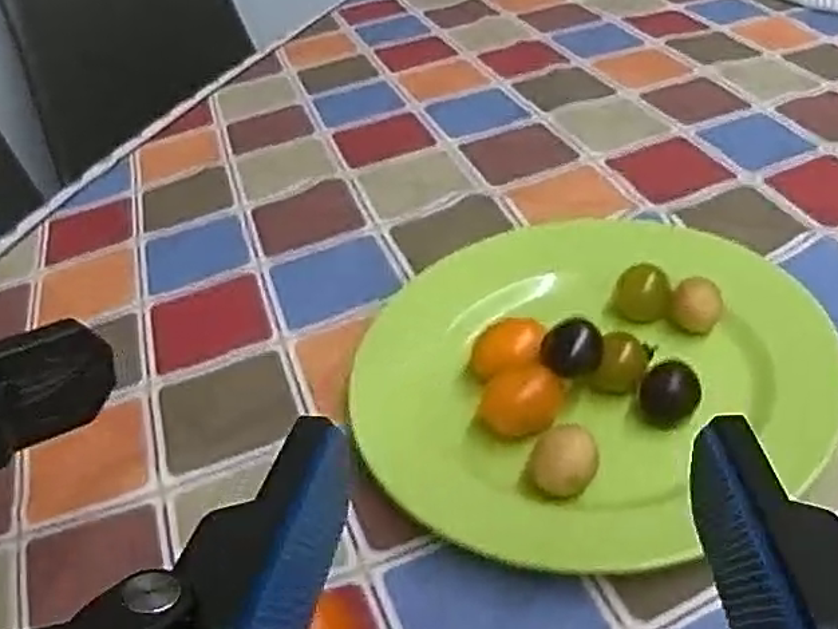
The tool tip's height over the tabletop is 16.6cm.
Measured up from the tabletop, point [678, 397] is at 2.1cm.
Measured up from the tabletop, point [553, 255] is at 1.7cm.
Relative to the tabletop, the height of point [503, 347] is 2.9cm.
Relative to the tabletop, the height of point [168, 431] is 0.0cm.
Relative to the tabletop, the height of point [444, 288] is 1.8cm.
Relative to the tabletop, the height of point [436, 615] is 0.0cm.
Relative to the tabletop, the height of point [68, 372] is 18.9cm.
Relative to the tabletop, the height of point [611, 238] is 1.9cm.
